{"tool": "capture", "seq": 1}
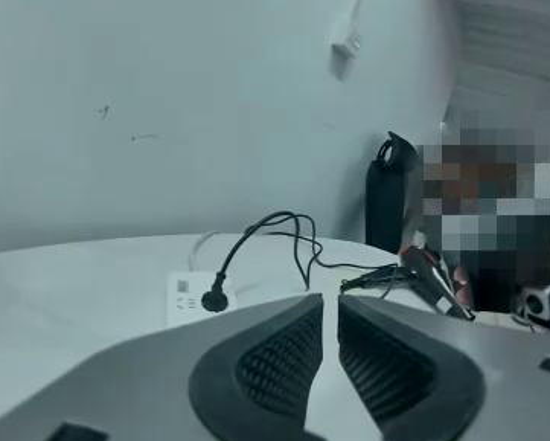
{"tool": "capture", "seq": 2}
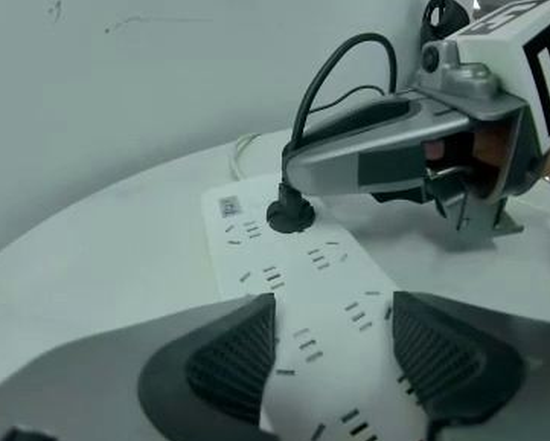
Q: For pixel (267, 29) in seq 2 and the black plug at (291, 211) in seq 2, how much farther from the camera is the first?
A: 154 mm
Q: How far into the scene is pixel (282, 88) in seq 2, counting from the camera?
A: 394 mm
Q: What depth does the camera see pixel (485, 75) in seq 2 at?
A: 72 mm
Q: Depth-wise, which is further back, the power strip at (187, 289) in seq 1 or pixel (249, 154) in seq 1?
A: pixel (249, 154) in seq 1
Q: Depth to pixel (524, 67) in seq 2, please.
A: 52 mm
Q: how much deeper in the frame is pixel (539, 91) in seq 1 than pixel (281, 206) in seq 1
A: 563 mm
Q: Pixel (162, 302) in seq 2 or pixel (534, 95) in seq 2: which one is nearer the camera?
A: pixel (534, 95) in seq 2
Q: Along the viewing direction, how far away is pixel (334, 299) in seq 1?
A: 420 mm
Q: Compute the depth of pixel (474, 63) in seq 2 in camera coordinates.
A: 81 mm
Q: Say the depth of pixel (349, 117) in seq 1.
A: 754 mm
